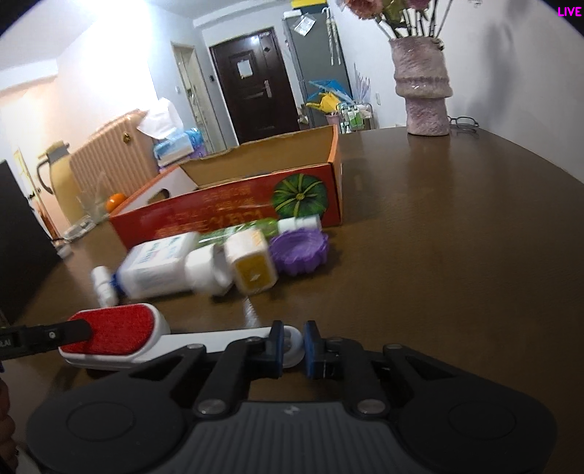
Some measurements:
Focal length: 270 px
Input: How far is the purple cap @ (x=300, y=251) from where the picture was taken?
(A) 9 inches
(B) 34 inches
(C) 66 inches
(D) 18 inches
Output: A
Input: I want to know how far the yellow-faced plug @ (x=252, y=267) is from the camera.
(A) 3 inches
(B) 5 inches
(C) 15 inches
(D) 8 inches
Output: D
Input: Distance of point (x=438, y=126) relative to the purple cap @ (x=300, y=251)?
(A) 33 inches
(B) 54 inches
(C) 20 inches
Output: C
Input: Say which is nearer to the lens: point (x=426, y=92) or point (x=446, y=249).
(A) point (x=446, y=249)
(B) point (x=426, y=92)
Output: A
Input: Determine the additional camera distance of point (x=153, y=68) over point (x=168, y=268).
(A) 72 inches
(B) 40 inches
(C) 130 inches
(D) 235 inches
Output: A
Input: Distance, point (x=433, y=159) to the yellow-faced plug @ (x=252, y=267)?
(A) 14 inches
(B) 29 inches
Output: A
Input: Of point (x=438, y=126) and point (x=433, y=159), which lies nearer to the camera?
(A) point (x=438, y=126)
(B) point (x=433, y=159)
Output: B
